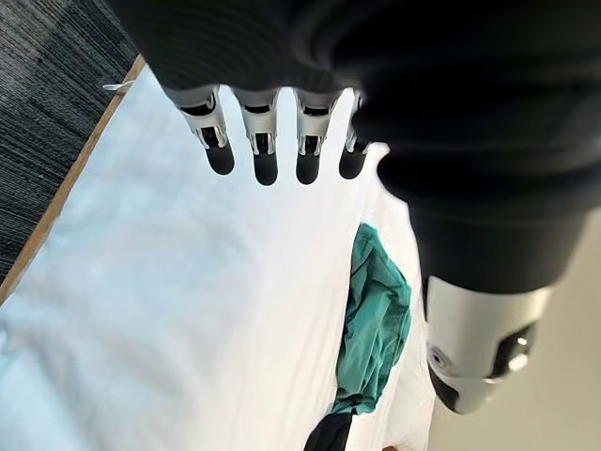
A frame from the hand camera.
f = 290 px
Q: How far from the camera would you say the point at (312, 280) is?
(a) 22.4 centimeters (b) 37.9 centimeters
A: b
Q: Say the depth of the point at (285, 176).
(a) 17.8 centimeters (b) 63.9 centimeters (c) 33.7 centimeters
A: c
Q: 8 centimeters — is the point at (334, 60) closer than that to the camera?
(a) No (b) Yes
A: b
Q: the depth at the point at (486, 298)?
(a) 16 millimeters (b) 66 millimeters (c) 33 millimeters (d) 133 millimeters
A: b
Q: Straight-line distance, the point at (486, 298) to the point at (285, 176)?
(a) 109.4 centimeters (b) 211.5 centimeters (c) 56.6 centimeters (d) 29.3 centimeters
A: d
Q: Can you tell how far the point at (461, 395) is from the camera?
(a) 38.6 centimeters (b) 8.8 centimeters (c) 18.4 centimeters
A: b
